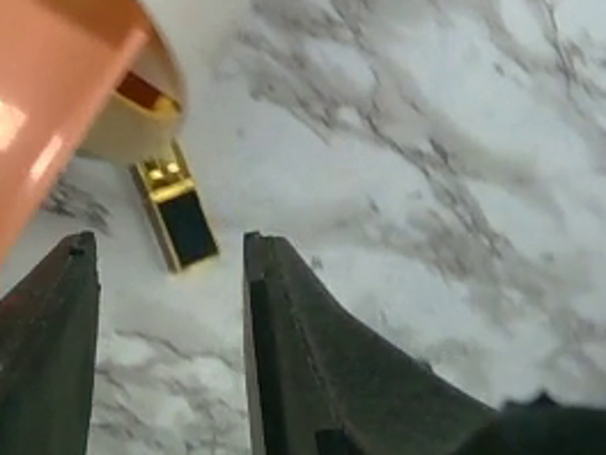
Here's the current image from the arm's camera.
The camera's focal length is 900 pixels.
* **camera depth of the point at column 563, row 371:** 49.5 centimetres
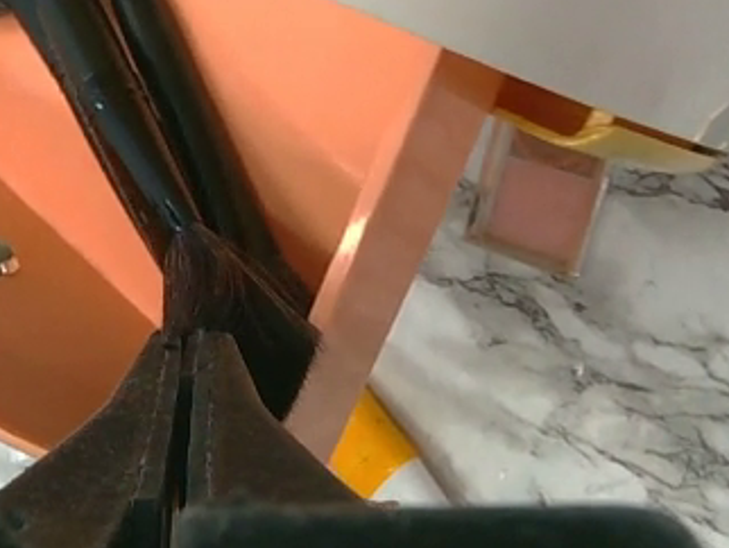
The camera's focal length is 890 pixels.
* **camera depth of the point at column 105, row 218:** 22.1 centimetres
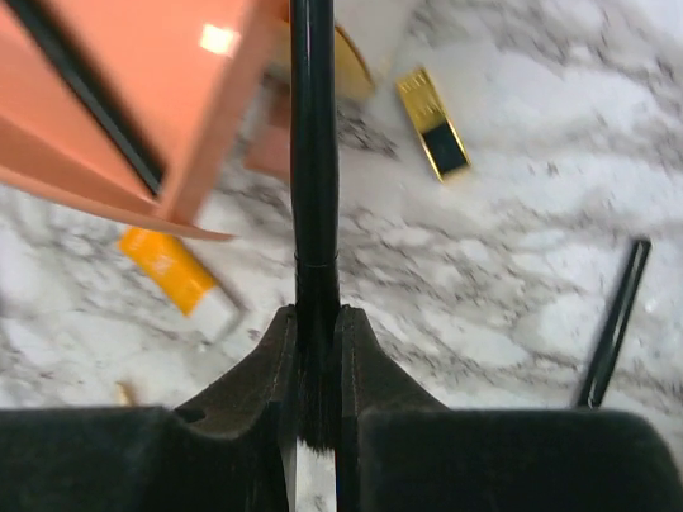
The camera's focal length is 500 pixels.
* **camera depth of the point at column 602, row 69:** 31.9 centimetres
